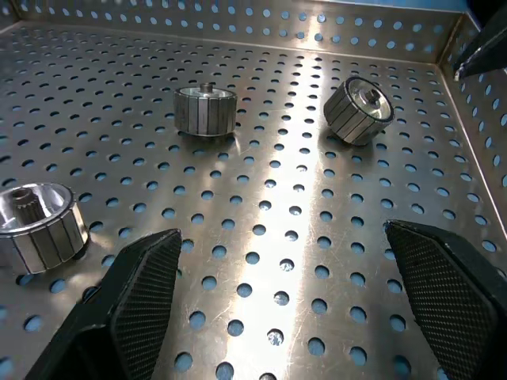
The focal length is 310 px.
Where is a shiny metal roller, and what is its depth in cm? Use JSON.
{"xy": [43, 229], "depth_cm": 11.7}
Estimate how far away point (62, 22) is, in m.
0.307
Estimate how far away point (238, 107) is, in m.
0.222
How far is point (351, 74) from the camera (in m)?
0.264
